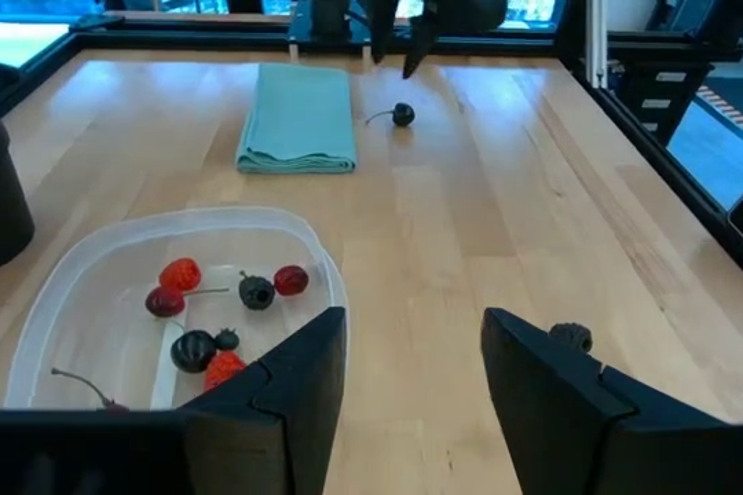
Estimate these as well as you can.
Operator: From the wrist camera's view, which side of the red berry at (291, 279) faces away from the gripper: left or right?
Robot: left
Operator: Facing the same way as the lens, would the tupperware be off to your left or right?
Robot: left
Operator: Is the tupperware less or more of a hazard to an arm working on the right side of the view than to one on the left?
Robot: less
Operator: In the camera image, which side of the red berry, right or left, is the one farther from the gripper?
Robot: left
